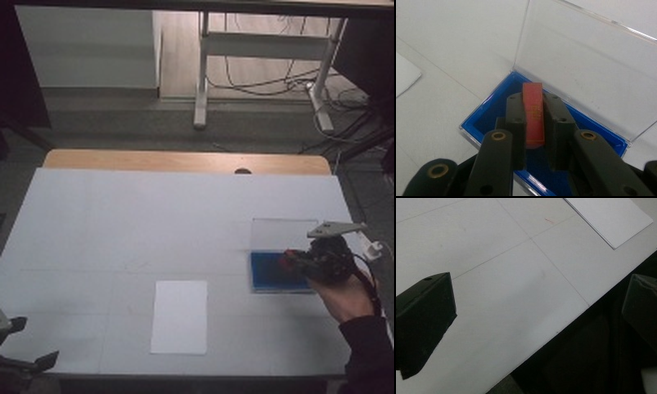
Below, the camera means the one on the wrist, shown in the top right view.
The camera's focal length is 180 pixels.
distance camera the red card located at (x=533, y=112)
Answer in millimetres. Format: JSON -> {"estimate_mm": 94}
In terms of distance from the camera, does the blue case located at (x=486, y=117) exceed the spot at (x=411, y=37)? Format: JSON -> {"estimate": false}
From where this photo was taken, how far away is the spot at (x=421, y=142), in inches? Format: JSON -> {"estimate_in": 7.0}
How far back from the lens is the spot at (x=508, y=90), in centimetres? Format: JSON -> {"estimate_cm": 18.9}
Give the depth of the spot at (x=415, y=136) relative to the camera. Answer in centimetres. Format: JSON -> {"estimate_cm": 18.1}
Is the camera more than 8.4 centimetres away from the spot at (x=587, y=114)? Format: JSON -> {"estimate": true}
